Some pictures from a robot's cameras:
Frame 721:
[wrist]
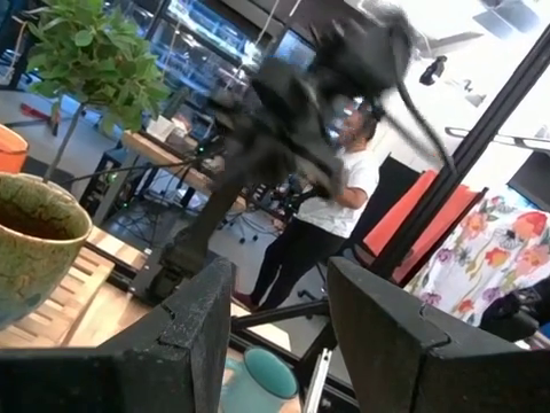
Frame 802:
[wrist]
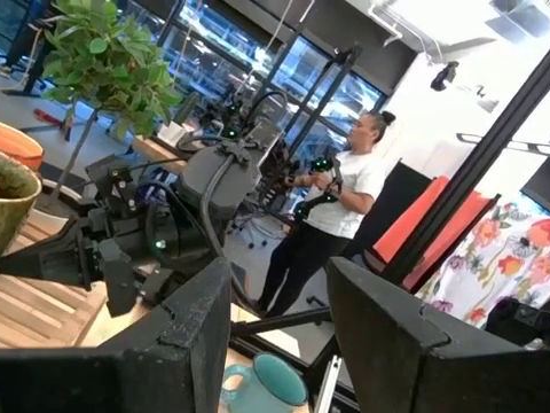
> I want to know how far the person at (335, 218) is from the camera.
2550 mm
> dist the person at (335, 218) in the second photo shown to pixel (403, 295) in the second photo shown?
2497 mm
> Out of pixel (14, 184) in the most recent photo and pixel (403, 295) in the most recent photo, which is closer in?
pixel (403, 295) in the most recent photo
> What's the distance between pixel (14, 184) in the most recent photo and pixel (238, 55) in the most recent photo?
4827 mm
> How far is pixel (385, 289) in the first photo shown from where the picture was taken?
84 mm
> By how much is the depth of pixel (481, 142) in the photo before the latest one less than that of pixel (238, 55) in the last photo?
3989 mm
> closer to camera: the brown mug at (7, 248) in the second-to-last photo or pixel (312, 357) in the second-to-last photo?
the brown mug at (7, 248) in the second-to-last photo
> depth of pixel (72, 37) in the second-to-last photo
515 mm
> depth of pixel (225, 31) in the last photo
4702 mm
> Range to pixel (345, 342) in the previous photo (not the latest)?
92 mm
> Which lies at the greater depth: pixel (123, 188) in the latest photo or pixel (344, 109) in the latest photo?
pixel (344, 109) in the latest photo
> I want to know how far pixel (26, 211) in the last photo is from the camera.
314 mm
